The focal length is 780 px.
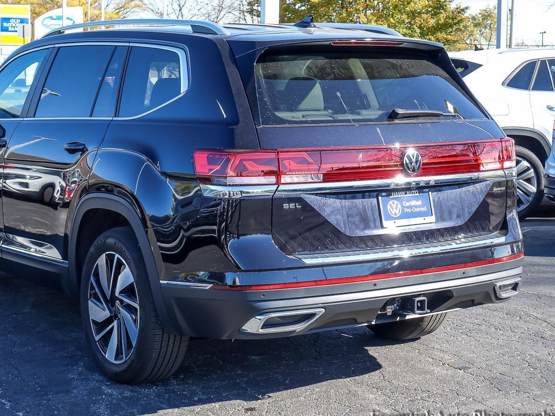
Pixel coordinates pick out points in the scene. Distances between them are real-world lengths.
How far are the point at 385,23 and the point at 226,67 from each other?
85.6 ft

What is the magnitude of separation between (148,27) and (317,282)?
1.88 metres

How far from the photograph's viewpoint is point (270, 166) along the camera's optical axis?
3.34 metres

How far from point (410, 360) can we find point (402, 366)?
0.37 feet

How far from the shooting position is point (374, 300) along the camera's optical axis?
11.5 feet

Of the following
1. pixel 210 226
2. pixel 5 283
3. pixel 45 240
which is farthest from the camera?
pixel 5 283

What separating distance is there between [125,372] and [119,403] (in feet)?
0.61

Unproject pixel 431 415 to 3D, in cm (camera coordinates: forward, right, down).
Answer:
(366, 73, 98)

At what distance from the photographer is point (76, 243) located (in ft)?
14.0

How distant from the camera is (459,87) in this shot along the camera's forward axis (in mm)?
4165

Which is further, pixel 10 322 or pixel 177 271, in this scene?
pixel 10 322

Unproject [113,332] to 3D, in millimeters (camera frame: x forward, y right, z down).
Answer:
(4049, -857, 648)

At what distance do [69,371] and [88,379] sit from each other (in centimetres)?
18

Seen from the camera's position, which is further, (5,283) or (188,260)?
(5,283)

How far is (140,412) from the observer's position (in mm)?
3682

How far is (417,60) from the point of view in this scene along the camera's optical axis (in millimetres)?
4100

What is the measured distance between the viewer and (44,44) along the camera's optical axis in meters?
5.01

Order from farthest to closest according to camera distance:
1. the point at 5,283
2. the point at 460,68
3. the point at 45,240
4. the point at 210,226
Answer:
1. the point at 460,68
2. the point at 5,283
3. the point at 45,240
4. the point at 210,226

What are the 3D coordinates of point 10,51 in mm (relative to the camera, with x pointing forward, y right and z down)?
(43787, -15087, -8817)

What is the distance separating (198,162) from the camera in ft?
11.2

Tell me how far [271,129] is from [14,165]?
2068 mm

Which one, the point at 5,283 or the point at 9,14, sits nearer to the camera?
the point at 5,283

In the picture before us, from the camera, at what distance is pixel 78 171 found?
4166 mm
